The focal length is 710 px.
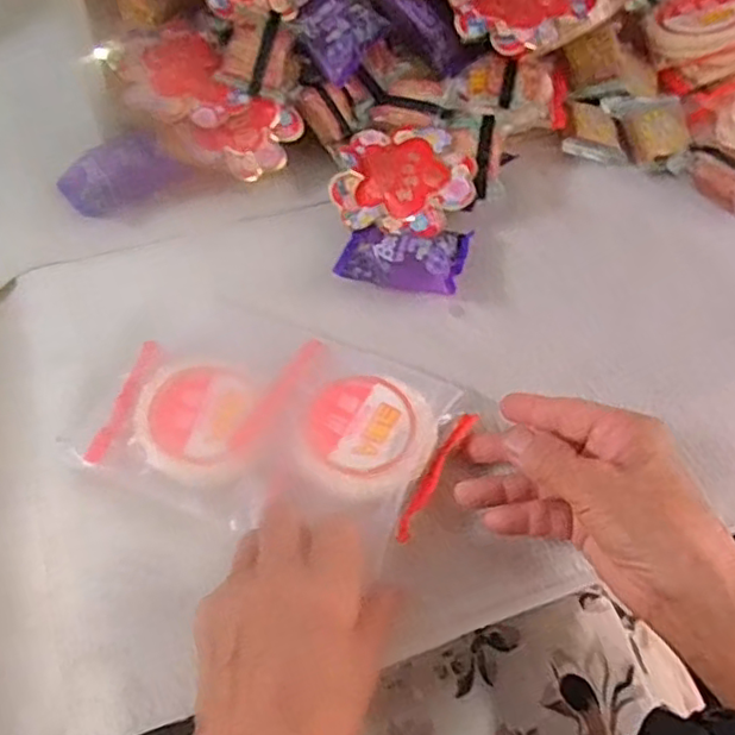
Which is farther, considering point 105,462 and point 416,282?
point 416,282

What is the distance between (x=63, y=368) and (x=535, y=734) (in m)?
0.345

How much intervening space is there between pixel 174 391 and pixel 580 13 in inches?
15.36

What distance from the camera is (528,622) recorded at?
1.300ft

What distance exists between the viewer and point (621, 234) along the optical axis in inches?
20.29

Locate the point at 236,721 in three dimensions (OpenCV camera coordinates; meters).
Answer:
(-0.052, 0.141, 0.279)

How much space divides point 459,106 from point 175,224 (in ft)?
0.727

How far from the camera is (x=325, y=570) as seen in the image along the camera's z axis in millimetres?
304

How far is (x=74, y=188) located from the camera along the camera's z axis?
0.503 meters

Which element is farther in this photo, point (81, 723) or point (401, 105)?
point (401, 105)

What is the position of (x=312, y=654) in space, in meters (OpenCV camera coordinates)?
(-0.023, 0.116, 0.285)

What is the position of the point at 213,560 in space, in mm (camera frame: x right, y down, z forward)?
(-81, 101, 367)

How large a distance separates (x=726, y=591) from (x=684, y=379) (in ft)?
0.609

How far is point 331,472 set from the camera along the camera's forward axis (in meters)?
0.374

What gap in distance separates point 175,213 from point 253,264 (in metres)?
0.077

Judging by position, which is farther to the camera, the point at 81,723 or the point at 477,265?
the point at 477,265

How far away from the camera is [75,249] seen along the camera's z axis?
0.488 meters

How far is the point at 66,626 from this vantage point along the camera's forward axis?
351 mm

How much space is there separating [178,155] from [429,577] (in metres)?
0.331

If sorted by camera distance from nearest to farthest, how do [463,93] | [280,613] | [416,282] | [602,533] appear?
1. [280,613]
2. [602,533]
3. [416,282]
4. [463,93]

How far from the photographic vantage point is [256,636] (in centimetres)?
28.5

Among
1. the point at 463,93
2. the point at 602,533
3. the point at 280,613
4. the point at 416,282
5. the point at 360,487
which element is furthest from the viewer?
the point at 463,93

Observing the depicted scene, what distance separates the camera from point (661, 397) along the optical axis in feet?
1.458
